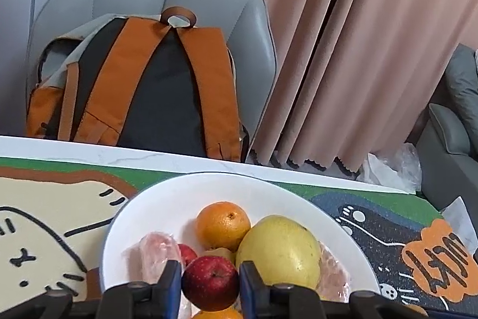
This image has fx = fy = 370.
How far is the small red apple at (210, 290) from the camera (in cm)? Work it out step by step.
Actual span ≈ 2.2 cm
Endpoints: (210, 256), (210, 311)
Span in the image = 311 - 256 = 55 px
Distance = focal length × actual span / span in the image = 370 × 2.2 / 55 = 14.8 cm
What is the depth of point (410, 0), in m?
1.34
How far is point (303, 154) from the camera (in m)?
1.85
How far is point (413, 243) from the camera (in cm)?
39.1
